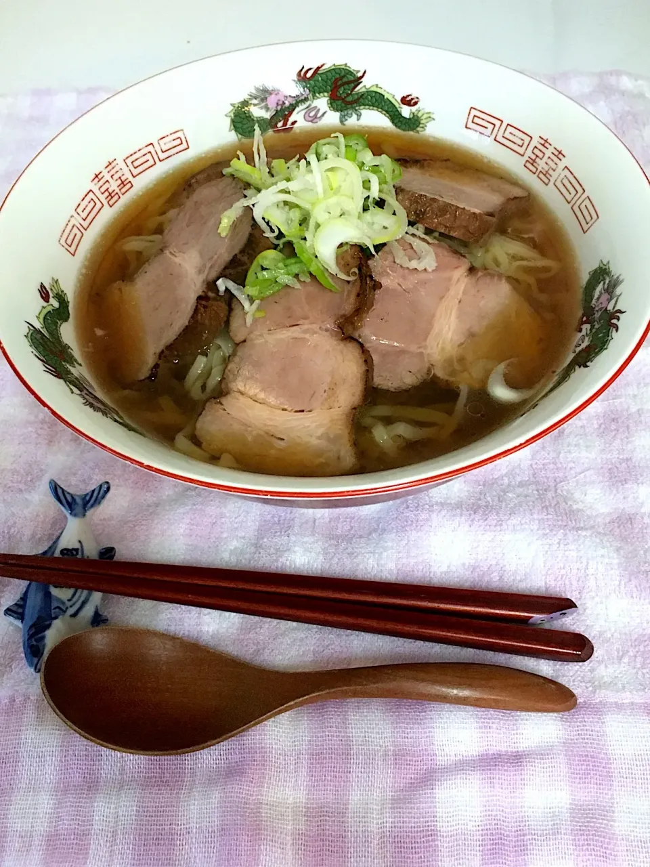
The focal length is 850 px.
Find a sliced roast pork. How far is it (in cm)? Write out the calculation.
Location: (179, 272)
Opposite edges: (122, 378), (231, 179)
Size in pixels = sqrt((231 - 122)^2 + (378 - 179)^2) = 227 px
Actual size ≈ 9.1 cm
Depth = focal length * actual size / size in pixels = 850 * 9.1 / 227 = 34.1 cm
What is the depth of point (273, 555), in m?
0.305
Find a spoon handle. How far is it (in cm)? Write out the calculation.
Location: (445, 686)
Opposite edges: (292, 675), (573, 693)
Size in pixels = sqrt((573 - 292)^2 + (693 - 675)^2) = 282 px
Actual size ≈ 8.9 cm
Depth = focal length * actual size / size in pixels = 850 * 8.9 / 282 = 26.8 cm
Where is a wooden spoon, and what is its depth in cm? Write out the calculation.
Location: (235, 691)
Opposite edges: (45, 691), (569, 691)
Size in pixels = 569 - 45 = 524 px
Actual size ≈ 16.9 cm
Depth = focal length * actual size / size in pixels = 850 * 16.9 / 524 = 27.4 cm
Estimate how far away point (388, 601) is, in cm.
28.1
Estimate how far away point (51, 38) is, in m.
0.482
